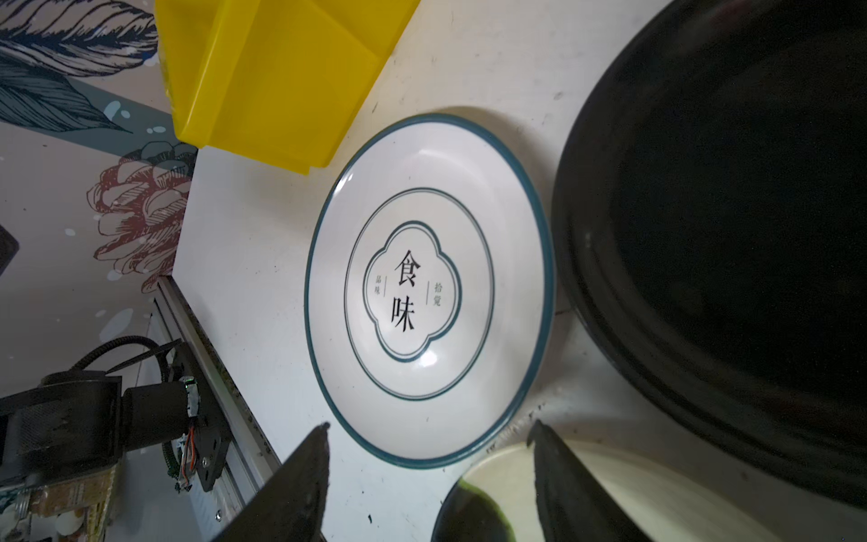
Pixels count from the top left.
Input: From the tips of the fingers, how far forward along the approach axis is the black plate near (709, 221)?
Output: That'd be 1.5 in.
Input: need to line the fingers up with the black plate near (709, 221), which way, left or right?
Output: That's right.
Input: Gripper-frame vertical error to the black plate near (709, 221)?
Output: You'd move 2.1 in up.
